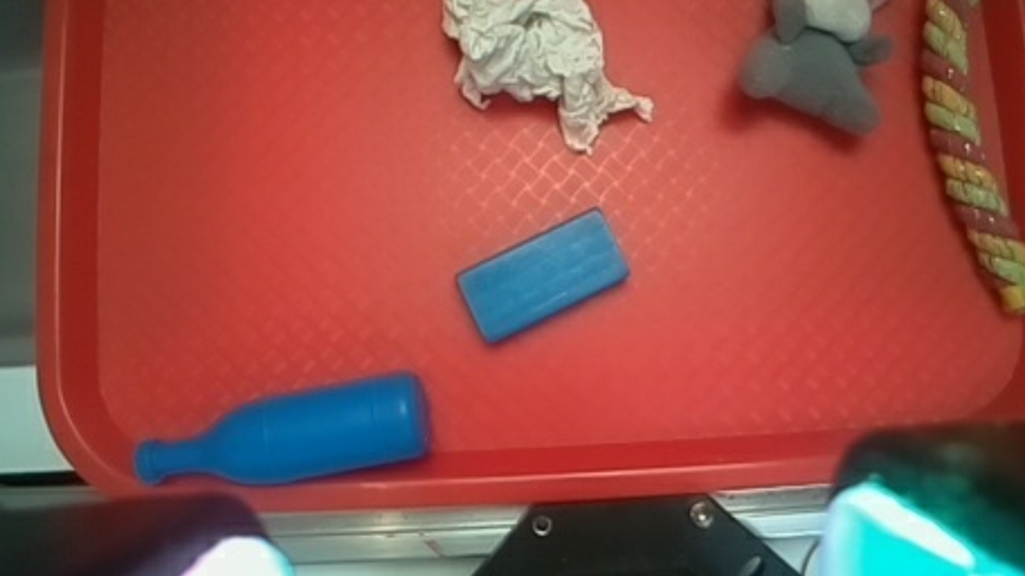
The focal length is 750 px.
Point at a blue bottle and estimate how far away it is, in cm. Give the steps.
Position in the image: (356, 426)
Opposite edges: (273, 399), (289, 481)
Apparent size = sqrt((289 - 273)**2 + (481 - 399)**2) = 84 px
Real size ~ 2.9 cm
Depth = focal length * real size / apparent size = 750 * 2.9 / 84 = 25.9 cm
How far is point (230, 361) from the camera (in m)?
0.28
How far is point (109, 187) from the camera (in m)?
0.29
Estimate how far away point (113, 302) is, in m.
0.29
